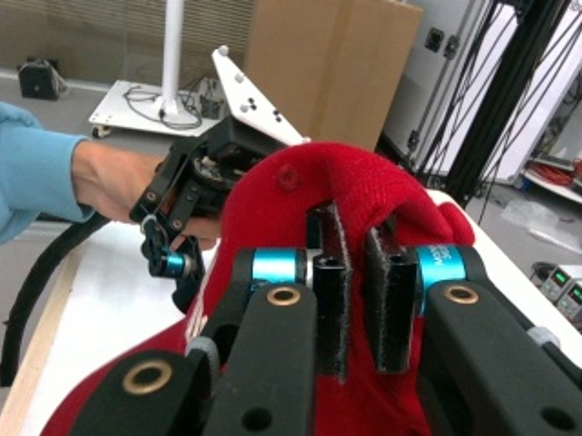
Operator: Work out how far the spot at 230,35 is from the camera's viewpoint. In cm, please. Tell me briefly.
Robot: The range from the camera to the spot at 230,35 is 244.9 centimeters.
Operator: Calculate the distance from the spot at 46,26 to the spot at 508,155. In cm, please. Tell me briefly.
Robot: The spot at 508,155 lies at a distance from the spot at 46,26 of about 288.5 centimeters.
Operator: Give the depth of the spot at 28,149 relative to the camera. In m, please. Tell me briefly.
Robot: From the lens, the spot at 28,149 is about 0.308 meters away.
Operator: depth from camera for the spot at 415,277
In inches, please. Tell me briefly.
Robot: The spot at 415,277 is at a depth of 3.2 inches.
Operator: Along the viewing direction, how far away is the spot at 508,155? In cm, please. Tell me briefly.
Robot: The depth of the spot at 508,155 is 242.7 centimeters.
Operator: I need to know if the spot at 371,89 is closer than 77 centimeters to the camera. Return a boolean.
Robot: false
